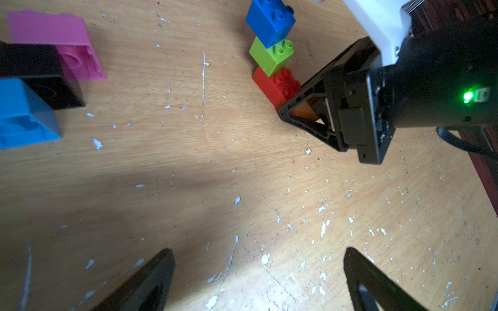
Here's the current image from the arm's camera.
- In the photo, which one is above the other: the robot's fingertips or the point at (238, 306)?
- the robot's fingertips
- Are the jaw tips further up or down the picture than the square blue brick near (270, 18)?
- down
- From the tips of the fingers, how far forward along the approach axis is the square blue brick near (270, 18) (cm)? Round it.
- roughly 12 centimetres
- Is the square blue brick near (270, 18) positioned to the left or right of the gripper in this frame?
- right
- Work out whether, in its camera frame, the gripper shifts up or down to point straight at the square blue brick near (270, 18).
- up
